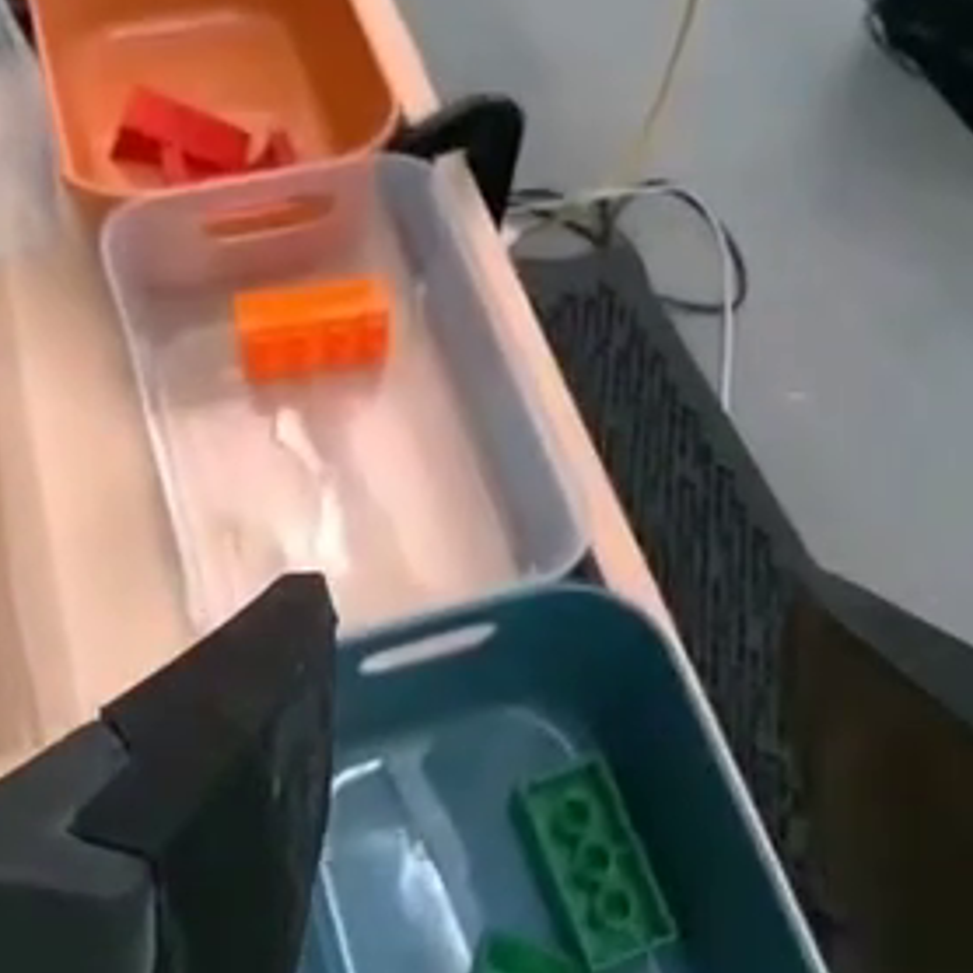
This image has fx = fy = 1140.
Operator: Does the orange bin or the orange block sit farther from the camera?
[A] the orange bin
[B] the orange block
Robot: A
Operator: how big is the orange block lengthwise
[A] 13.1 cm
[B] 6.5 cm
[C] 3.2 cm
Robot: B
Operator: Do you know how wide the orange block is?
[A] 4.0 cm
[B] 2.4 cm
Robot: A
